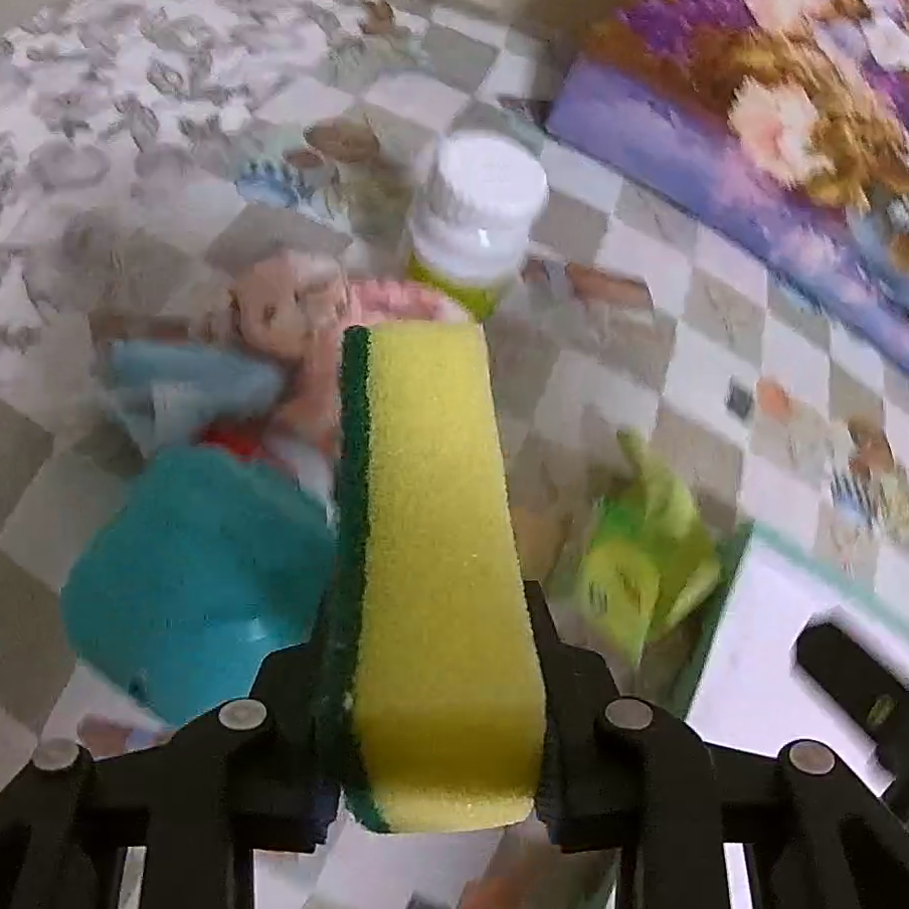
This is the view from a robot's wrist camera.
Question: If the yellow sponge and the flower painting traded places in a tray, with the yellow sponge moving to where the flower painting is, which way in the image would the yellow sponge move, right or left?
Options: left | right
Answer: right

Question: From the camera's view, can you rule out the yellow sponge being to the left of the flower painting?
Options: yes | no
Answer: no

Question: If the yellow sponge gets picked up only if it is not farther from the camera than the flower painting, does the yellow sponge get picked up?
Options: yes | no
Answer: yes

